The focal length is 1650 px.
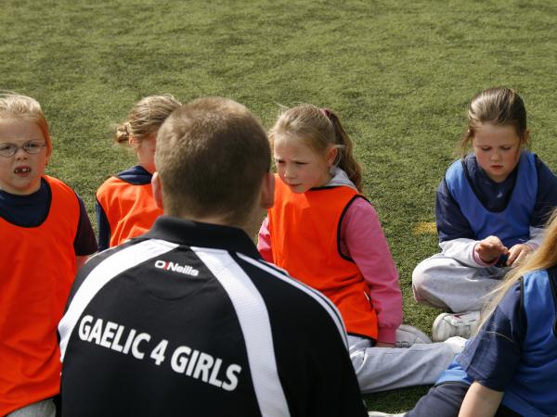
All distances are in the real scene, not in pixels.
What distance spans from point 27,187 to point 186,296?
316 centimetres

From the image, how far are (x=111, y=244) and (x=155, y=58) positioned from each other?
25.2 feet

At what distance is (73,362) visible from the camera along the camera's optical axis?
128 inches

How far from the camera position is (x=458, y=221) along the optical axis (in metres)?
7.53

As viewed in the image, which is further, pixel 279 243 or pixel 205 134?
pixel 279 243

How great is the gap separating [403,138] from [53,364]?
537cm

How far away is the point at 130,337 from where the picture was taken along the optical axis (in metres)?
3.09

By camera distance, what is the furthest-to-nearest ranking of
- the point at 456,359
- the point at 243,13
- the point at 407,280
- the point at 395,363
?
the point at 243,13, the point at 407,280, the point at 395,363, the point at 456,359

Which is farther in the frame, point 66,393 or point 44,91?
point 44,91

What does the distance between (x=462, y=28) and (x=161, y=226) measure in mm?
12233

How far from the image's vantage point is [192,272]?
312 cm

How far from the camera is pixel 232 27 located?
15.9m

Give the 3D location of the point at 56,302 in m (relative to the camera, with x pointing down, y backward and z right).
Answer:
(0.35, -6.08, -0.82)

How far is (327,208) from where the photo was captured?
22.0 feet

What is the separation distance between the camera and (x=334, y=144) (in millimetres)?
6695

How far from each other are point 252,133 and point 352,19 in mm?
12788

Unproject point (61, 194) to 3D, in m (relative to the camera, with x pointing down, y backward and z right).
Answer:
(-0.06, -6.36, -0.83)

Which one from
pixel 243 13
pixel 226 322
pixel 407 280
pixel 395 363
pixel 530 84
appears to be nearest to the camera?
pixel 226 322

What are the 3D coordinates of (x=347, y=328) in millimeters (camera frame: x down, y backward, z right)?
(475, -6535, 273)

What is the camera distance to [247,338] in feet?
9.86

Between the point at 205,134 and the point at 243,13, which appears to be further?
the point at 243,13

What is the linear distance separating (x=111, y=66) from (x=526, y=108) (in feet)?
13.4

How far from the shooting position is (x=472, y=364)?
5020mm
